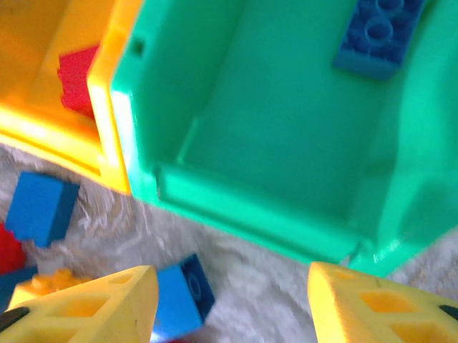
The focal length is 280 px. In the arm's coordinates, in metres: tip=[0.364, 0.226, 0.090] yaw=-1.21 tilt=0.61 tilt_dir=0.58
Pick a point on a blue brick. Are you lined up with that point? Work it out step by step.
Blue brick: at (376, 32)
Going straight down, the gripper lands at: (251, 250)
Gap right in the image ≈ 0.070 m
Gap up in the image ≈ 0.112 m
Image right, in the arm's axes = (cos(yaw), sin(yaw)) = (cos(-1.21), sin(-1.21)) = (0.353, -0.936)
Image up, in the arm's axes = (-sin(yaw), cos(yaw)) = (0.936, 0.353)
Move = gap right · image right + gap up · image up = 0.070 · (0.353, -0.936) + 0.112 · (0.936, 0.353) = (0.130, -0.026) m
New position = tip + move = (0.364, 0.226) + (0.130, -0.026) = (0.494, 0.200) m
Distance to move = √(0.130² + (-0.026)²) = 0.133 m
Lined up (within 0.02 m)? 0.133 ≥ 0.02, so no
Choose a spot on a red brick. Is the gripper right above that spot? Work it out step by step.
Red brick: at (74, 78)
Going straight down, the gripper lands at: (251, 250)
Gap right in the image ≈ -0.089 m
Gap up in the image ≈ 0.096 m
Image right, in the arm's axes = (cos(yaw), sin(yaw)) = (cos(-1.21), sin(-1.21)) = (0.353, -0.936)
Image up, in the arm's axes = (-sin(yaw), cos(yaw)) = (0.936, 0.353)
Move = gap right · image right + gap up · image up = -0.089 · (0.353, -0.936) + 0.096 · (0.936, 0.353) = (0.058, 0.117) m
New position = tip + move = (0.364, 0.226) + (0.058, 0.117) = (0.422, 0.343) m
Distance to move = √(0.058² + 0.117²) = 0.131 m
Lined up (within 0.02 m)? 0.131 ≥ 0.02, so no
